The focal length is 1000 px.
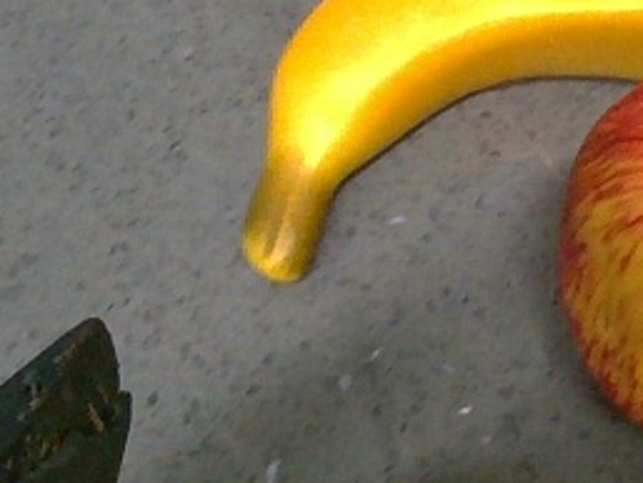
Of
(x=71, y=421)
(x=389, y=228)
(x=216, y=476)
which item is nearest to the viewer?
(x=71, y=421)

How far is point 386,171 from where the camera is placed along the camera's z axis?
0.251 meters

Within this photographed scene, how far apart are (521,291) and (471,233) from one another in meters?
0.019

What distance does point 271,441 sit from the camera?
0.727 ft

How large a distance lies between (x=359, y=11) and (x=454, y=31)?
23mm

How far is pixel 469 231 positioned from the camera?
0.787 feet

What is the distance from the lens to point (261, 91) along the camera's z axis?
26.8 centimetres

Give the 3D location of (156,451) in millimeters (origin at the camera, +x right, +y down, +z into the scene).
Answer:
(-35, 44, 224)

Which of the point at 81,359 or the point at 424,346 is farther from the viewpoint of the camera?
the point at 424,346

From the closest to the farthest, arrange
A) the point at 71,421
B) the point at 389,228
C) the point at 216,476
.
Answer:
the point at 71,421
the point at 216,476
the point at 389,228

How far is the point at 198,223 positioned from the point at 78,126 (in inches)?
1.84

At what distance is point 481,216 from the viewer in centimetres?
24.1

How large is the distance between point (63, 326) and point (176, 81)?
0.240ft

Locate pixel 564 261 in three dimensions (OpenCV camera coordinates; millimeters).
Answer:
(47, 4, 190)

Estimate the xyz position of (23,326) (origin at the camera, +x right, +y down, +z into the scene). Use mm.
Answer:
(-68, 19, 242)

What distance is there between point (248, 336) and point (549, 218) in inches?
2.99

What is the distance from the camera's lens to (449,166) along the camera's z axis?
249 mm

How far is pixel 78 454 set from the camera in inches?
3.59

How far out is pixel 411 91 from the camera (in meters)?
0.235

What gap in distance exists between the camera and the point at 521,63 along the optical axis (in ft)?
0.793

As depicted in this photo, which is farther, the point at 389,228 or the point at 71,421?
the point at 389,228

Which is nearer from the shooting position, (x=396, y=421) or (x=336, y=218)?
(x=396, y=421)

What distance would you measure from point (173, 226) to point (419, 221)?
0.060 metres
